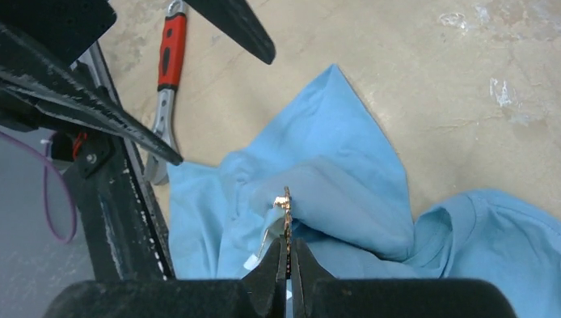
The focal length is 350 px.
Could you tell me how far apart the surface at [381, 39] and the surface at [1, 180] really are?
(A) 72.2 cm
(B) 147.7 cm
(A) 72.2 cm
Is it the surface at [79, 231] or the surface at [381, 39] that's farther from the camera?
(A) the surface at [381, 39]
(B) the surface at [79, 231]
(B) the surface at [79, 231]
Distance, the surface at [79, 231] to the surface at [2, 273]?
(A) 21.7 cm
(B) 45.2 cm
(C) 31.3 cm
(A) 21.7 cm
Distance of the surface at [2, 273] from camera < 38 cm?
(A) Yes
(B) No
(B) No
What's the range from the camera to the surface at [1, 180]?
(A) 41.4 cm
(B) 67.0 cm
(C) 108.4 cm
(B) 67.0 cm
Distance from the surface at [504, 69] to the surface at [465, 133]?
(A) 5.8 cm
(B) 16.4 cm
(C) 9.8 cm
(A) 5.8 cm
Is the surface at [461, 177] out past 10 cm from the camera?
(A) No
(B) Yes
(B) Yes
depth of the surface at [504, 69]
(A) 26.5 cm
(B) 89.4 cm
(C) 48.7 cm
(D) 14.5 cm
(A) 26.5 cm
